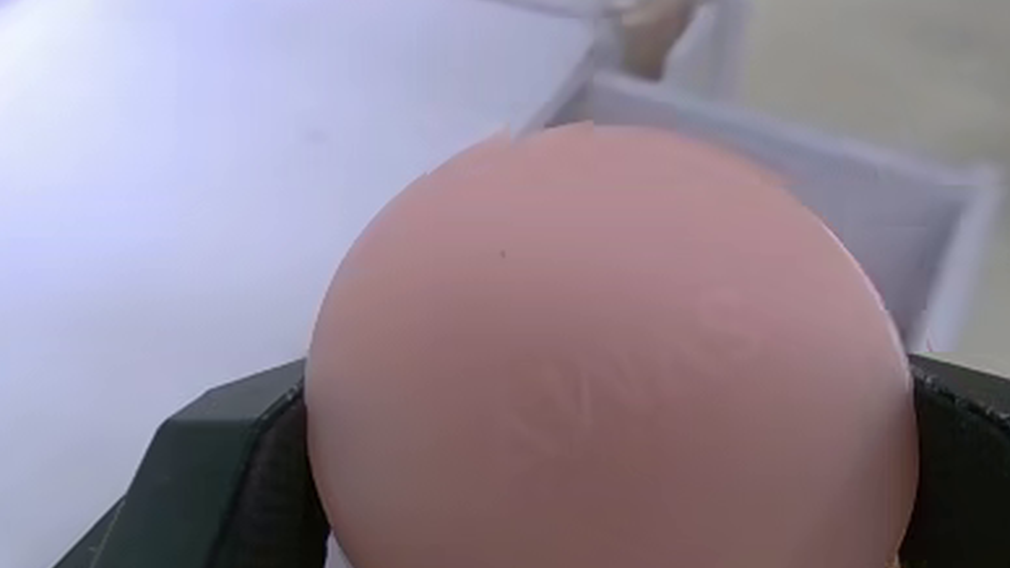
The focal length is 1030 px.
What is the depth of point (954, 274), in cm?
17.4
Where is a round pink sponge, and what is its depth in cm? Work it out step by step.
Position in the image: (610, 415)
Edges: (337, 278), (885, 562)
Size in the image = √((885 - 337)² + (562 - 278)²) = 617 px
Physical size ≈ 5.4 cm
Distance from the camera = focal length × physical size / size in the image = 1030 × 5.4 / 617 = 9.0 cm
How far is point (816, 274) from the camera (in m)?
0.092
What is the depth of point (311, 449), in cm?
9.0
